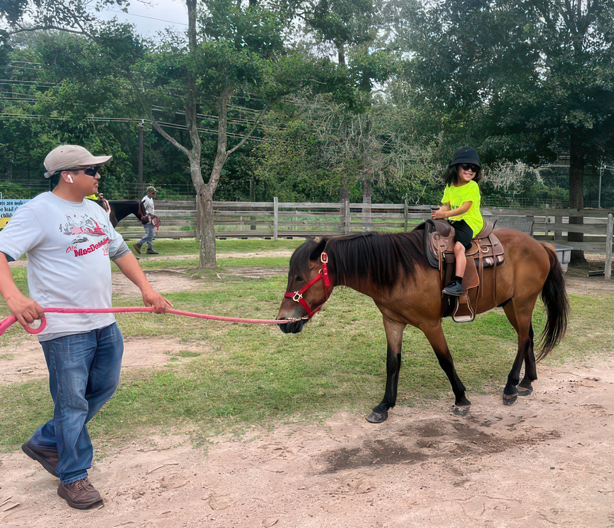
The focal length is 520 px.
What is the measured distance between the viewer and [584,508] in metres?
2.96

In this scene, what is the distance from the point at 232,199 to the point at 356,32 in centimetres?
2141

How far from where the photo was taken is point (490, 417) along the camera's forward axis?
4457 mm

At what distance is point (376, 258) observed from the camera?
14.2 feet

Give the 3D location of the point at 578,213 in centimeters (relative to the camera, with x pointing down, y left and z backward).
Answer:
(-146, -791, -1505)

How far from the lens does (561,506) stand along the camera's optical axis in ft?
9.78

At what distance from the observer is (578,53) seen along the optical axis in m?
13.1

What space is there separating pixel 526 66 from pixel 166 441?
45.4 feet

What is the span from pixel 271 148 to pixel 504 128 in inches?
661

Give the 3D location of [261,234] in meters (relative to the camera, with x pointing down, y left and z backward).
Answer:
(-1.23, 1.90, -21.75)

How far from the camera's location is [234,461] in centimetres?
358

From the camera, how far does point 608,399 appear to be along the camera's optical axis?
4.80 m

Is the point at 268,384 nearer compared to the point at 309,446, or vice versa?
the point at 309,446

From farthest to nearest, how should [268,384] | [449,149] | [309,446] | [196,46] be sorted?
1. [449,149]
2. [196,46]
3. [268,384]
4. [309,446]

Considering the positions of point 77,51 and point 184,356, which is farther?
point 77,51

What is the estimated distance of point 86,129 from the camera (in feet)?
93.4

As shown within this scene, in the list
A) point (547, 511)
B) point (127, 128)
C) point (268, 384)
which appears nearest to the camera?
point (547, 511)

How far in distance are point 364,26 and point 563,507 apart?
1456 cm

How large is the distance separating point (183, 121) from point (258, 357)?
1275 inches

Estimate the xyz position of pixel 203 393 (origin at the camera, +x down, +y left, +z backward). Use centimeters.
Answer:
(123, 98, -490)

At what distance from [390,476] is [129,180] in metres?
35.4

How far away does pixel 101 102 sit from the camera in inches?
498

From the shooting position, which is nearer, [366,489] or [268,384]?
[366,489]
